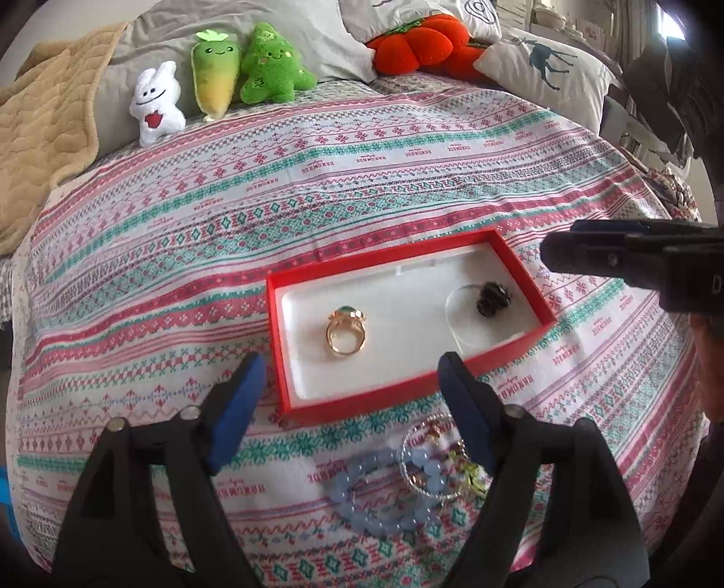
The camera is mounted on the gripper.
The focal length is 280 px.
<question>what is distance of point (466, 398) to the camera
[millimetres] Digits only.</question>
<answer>85</answer>
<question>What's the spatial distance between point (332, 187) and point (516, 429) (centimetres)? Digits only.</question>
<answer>28.8</answer>
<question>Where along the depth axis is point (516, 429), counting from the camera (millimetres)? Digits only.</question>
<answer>63</answer>
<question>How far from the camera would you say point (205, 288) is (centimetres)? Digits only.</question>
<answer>21.7</answer>
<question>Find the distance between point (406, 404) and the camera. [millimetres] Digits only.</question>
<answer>176</answer>
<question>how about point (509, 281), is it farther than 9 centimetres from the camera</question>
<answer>yes</answer>
